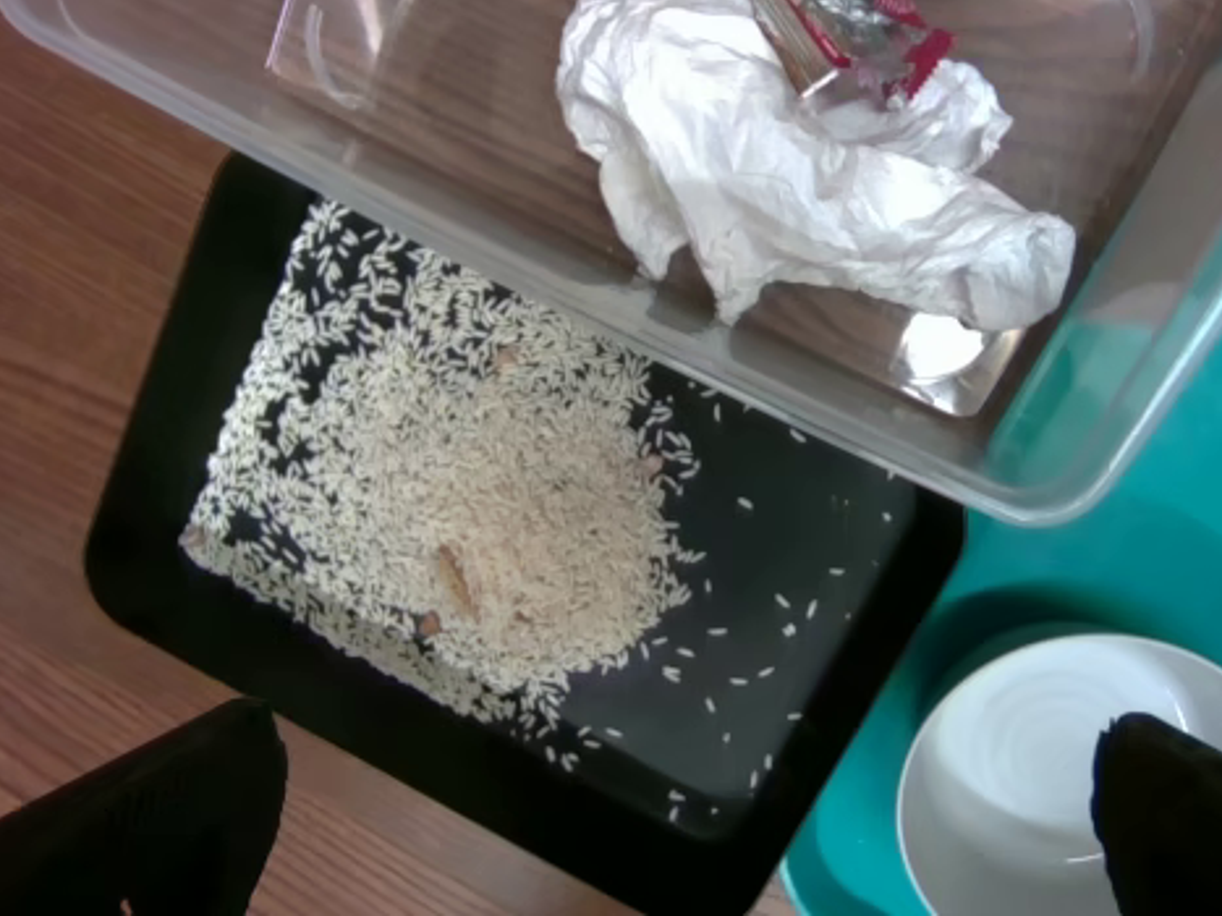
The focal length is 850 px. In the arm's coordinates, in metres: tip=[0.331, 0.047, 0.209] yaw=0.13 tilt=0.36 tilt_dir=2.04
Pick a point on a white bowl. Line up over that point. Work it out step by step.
White bowl: pixel (1000, 851)
Where the gripper would land: (765, 470)
Offset right in the picture ≈ 0.090 m
Offset up in the picture ≈ -0.139 m
Picture right, in the arm's axes = (cos(yaw), sin(yaw)) = (cos(0.13), sin(0.13)) = (0.992, 0.130)
Picture up, in the arm's axes = (-sin(yaw), cos(yaw)) = (-0.130, 0.992)
Move = offset right · picture right + offset up · picture up = 0.090 · (0.992, 0.130) + (-0.139) · (-0.130, 0.992) = (0.107, -0.126) m
Goal = tip + move = (0.331, 0.047) + (0.107, -0.126) = (0.438, -0.079) m
Length of the move = √(0.107² + (-0.126)²) = 0.165 m
Lined up to begin with (within 0.02 m)? 0.165 ≥ 0.02, so no
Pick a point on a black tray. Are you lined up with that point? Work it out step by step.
Black tray: pixel (694, 864)
Where the gripper would land: (765, 470)
Offset right in the picture ≈ -0.024 m
Offset up in the picture ≈ -0.153 m
Picture right, in the arm's axes = (cos(yaw), sin(yaw)) = (cos(0.13), sin(0.13)) = (0.992, 0.130)
Picture up, in the arm's axes = (-sin(yaw), cos(yaw)) = (-0.130, 0.992)
Move = offset right · picture right + offset up · picture up = -0.024 · (0.992, 0.130) + (-0.153) · (-0.130, 0.992) = (-0.004, -0.155) m
Goal = tip + move = (0.331, 0.047) + (-0.004, -0.155) = (0.327, -0.108) m
Length of the move = √((-0.004)² + (-0.155)²) = 0.155 m
Lined up (within 0.02 m)? 0.155 ≥ 0.02, so no
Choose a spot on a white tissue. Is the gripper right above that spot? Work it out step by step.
White tissue: pixel (833, 197)
Where the gripper would land: (765, 470)
Offset right in the picture ≈ 0.019 m
Offset up in the picture ≈ 0.086 m
Picture right, in the arm's axes = (cos(yaw), sin(yaw)) = (cos(0.13), sin(0.13)) = (0.992, 0.130)
Picture up, in the arm's axes = (-sin(yaw), cos(yaw)) = (-0.130, 0.992)
Move = offset right · picture right + offset up · picture up = 0.019 · (0.992, 0.130) + 0.086 · (-0.130, 0.992) = (0.008, 0.088) m
Goal = tip + move = (0.331, 0.047) + (0.008, 0.088) = (0.339, 0.135) m
Length of the move = √(0.008² + 0.088²) = 0.088 m
Lined up (within 0.02 m)? 0.088 ≥ 0.02, so no
